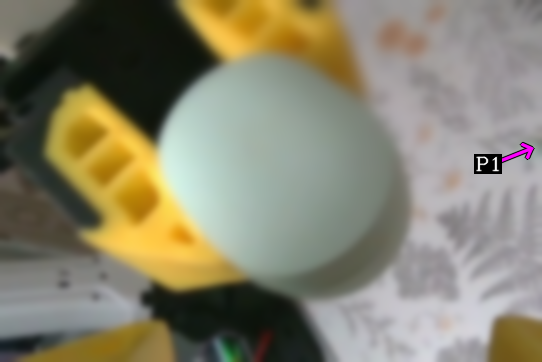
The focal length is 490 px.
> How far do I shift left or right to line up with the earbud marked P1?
6.5 inches to the right.
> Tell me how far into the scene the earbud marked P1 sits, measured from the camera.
Roughly 15.4 inches.
